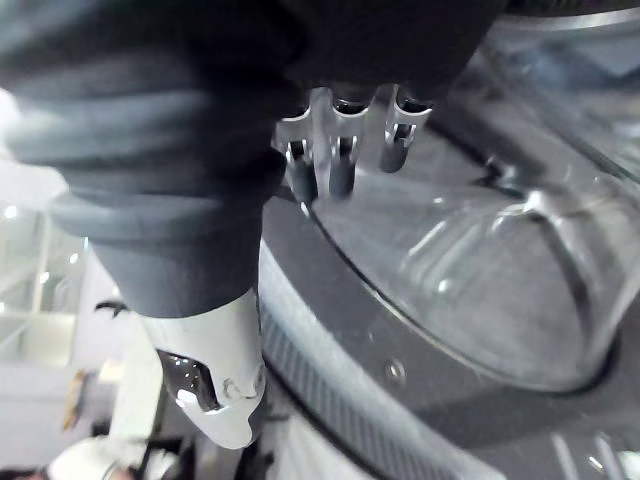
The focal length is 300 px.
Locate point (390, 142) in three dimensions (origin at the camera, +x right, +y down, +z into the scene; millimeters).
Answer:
(35, -49, 137)

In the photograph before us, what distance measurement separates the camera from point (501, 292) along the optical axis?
0.188m

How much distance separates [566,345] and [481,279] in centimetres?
6.9

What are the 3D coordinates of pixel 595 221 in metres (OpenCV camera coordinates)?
(0.163, -0.017, 0.172)

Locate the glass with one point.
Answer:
(481, 280)

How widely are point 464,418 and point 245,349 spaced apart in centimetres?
10.7

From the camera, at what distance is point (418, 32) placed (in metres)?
0.061

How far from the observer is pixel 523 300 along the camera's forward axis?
187 millimetres

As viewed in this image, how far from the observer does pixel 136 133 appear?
0.149 ft

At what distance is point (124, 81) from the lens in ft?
0.141

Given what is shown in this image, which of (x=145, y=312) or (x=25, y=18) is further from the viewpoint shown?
(x=145, y=312)

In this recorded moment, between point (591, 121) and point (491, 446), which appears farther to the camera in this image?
point (591, 121)

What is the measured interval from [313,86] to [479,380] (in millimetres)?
136

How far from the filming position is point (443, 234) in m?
0.193

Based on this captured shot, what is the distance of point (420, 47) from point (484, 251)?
0.157m

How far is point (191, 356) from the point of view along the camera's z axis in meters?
0.065

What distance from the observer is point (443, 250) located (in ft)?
0.617

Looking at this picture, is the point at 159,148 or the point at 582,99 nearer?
the point at 159,148
